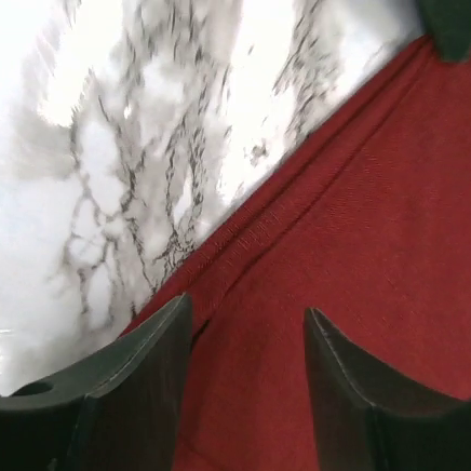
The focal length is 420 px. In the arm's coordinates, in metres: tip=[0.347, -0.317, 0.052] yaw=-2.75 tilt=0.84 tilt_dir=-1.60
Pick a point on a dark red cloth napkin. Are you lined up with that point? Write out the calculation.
Dark red cloth napkin: pixel (402, 224)
Going straight down, the gripper lands at: (216, 299)
Error right in the picture ≈ 0.099 m
Error up in the picture ≈ 0.030 m
Picture right, in the arm's axes = (cos(yaw), sin(yaw)) = (cos(-2.75), sin(-2.75)) = (-0.924, -0.382)
Picture up, in the arm's axes = (-sin(yaw), cos(yaw)) = (0.382, -0.924)
Move = error right · picture right + error up · picture up = 0.099 · (-0.924, -0.382) + 0.030 · (0.382, -0.924) = (-0.080, -0.066) m
New position = tip + move = (0.347, -0.317) + (-0.080, -0.066) = (0.267, -0.383) m
Length of the move = √((-0.080)² + (-0.066)²) = 0.104 m
Lined up (within 0.02 m)? 0.104 ≥ 0.02, so no
